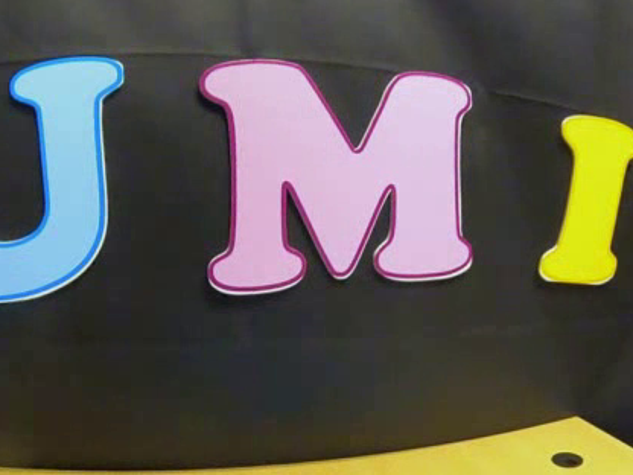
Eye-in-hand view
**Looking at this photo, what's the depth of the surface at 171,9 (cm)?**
48.5

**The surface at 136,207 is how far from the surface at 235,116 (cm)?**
16.1

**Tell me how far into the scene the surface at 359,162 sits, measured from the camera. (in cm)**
57.2

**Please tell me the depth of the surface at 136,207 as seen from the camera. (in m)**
0.516

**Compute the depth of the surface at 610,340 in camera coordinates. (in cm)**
72.6

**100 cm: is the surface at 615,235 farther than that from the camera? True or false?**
False

